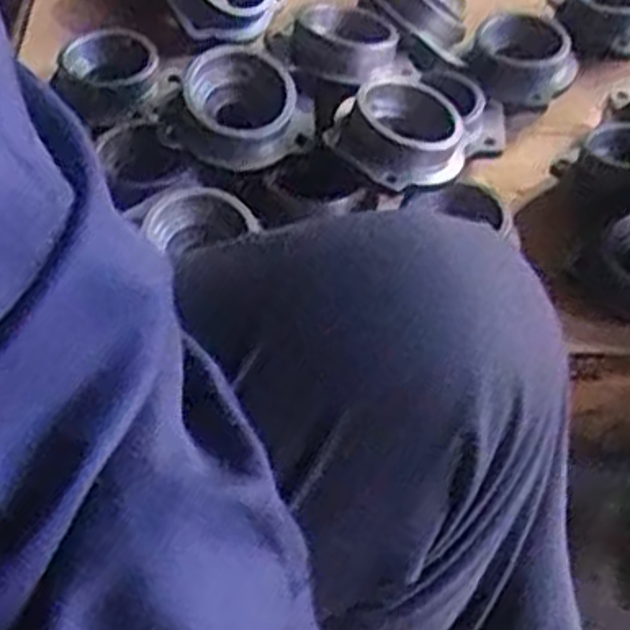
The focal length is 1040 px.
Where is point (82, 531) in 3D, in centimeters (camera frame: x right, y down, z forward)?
(-6.1, 5.7, 27.1)

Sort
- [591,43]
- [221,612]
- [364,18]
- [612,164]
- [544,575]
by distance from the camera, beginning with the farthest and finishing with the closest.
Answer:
[591,43]
[364,18]
[612,164]
[544,575]
[221,612]

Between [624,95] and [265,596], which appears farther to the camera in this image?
[624,95]

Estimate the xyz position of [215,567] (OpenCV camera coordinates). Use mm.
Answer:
(-27, 67, 273)

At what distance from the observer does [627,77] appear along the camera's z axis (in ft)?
3.148

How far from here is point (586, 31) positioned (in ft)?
3.338

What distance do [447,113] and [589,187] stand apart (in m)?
0.130

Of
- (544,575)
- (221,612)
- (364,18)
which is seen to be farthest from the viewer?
(364,18)

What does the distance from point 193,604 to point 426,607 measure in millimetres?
148

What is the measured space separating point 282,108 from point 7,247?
0.596 m

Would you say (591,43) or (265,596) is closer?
(265,596)

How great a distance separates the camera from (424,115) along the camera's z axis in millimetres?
827

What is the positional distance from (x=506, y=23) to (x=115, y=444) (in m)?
0.815

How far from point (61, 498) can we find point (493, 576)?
215mm

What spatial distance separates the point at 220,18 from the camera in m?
1.002

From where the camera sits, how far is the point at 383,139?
2.599ft

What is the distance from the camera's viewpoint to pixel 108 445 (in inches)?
10.87

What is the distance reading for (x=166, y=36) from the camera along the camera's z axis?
1035 mm

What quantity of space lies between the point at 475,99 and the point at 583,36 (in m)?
0.204

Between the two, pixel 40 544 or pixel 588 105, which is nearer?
pixel 40 544

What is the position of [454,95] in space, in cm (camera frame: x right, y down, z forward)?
(12.0, -18.8, 90.1)

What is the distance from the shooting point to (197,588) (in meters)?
0.270

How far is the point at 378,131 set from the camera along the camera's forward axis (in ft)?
2.639
